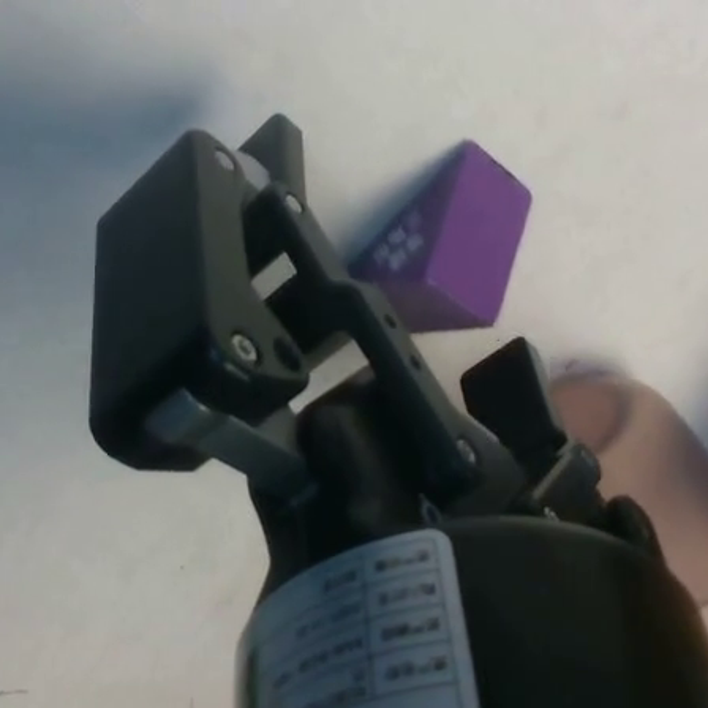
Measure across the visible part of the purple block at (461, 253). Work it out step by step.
Physical span ≈ 3.6 cm
Endpoints: (408, 204), (504, 293)
Span in the image = √((504 - 408)² + (293 - 204)²) = 131 px
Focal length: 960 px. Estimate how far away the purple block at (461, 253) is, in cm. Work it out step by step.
Distance = focal length × physical span / span in the image = 960 × 3.6 / 131 = 26.4 cm
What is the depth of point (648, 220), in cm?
28.4
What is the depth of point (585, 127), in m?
0.261
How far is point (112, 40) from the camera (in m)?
0.228
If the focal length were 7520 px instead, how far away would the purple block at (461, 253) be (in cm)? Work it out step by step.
Distance = focal length × physical span / span in the image = 7520 × 3.6 / 131 = 206.7 cm
